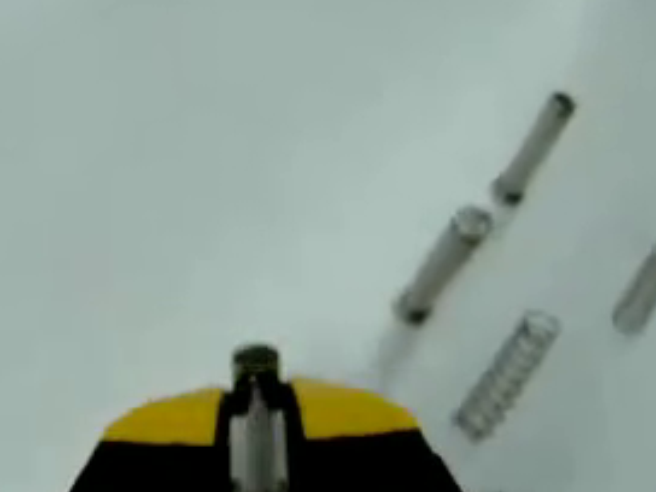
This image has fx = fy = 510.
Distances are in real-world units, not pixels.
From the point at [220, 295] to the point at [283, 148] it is 7.4cm.
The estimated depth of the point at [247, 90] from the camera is 23.2cm.
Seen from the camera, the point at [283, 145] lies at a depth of 21.9cm.
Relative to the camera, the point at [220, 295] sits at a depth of 18.0cm.
